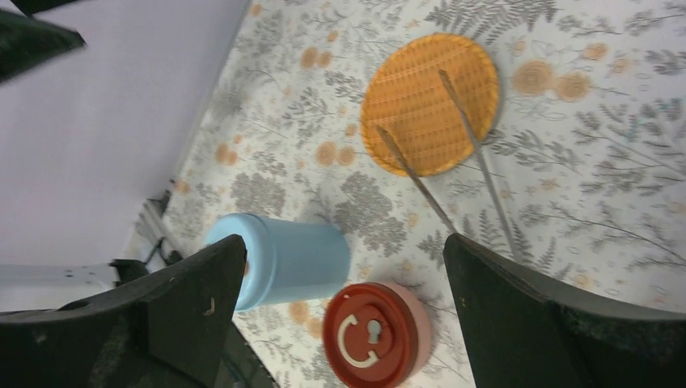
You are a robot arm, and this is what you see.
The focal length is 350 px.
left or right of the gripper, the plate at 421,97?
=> Looks like right.
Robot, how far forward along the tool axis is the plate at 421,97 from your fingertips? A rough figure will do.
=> About 12 inches along the axis.
